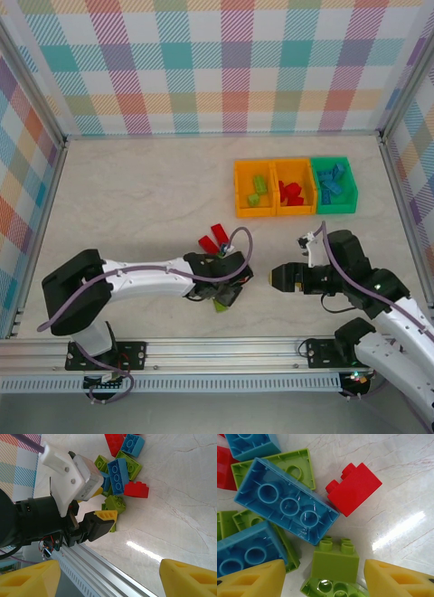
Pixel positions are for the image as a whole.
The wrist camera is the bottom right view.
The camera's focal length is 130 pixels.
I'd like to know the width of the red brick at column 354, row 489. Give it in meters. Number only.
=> 0.032
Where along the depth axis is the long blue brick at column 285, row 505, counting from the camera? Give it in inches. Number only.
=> 3.6
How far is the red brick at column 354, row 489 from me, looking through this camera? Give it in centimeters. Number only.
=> 8.7
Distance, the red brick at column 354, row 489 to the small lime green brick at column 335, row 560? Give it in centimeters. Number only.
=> 4.9
